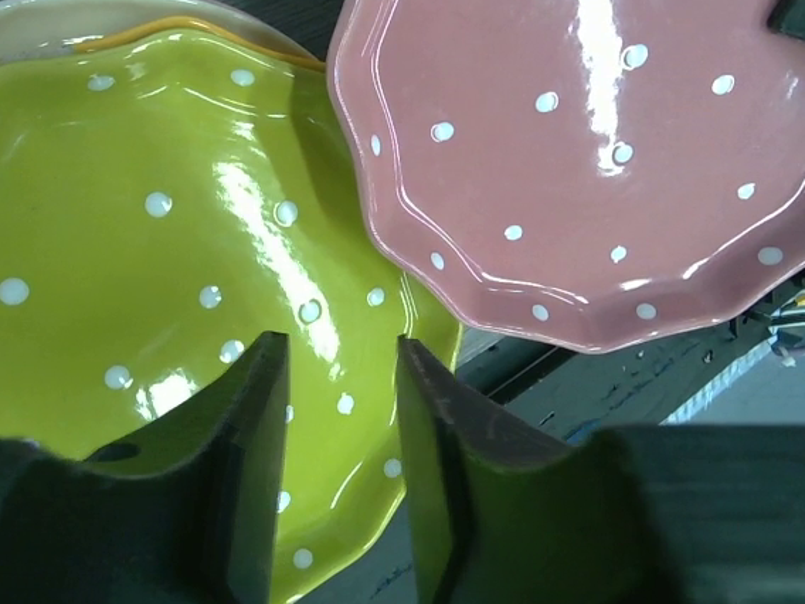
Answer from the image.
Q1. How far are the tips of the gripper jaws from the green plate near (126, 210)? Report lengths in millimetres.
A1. 74 millimetres

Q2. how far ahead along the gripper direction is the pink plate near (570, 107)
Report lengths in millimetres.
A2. 75 millimetres

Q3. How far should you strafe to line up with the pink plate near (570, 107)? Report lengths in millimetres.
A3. Right: 75 millimetres

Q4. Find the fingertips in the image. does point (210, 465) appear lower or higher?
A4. Lower

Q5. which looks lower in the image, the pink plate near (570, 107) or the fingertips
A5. The fingertips

